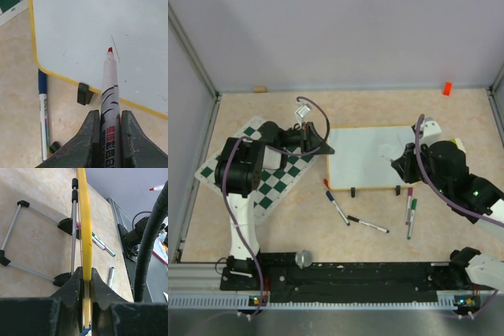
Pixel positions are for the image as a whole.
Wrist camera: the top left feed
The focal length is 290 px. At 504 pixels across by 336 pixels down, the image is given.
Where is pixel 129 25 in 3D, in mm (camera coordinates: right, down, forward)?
(47, -61, 290)

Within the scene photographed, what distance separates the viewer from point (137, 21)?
28.3 cm

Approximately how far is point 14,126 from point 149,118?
0.657 feet

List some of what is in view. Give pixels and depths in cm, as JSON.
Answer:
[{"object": "red marker", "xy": [109, 89], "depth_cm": 15.4}]

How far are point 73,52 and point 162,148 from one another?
0.536 feet

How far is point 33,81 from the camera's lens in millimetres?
443

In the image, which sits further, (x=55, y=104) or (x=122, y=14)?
(x=55, y=104)

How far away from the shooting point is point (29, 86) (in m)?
0.442

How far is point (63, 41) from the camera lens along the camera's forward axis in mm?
348

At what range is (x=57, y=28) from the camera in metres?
0.344

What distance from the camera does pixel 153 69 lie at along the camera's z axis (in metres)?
0.302

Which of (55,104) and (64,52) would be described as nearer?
(64,52)

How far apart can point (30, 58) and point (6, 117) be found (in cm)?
9.4

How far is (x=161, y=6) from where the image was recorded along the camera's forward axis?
10.28 inches

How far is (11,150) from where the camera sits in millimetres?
429

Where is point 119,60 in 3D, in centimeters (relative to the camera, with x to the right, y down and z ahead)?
(4.1, -2.7, 32.0)

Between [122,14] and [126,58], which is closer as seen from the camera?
[122,14]

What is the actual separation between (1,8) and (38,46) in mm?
164
